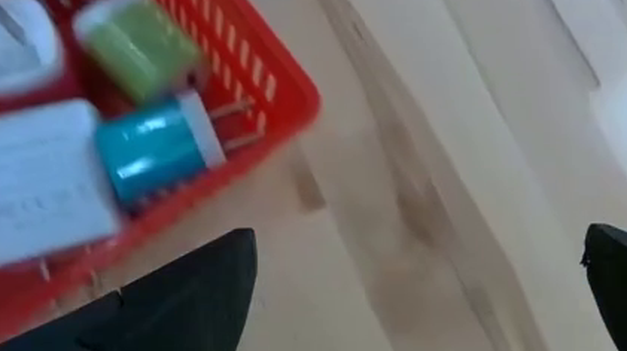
**Dragging the white charger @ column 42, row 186 to the left in the image: away from the centre or toward the centre?**
away from the centre

**Looking at this photo directly, which side of the picture is the white charger on, right or left?**
left

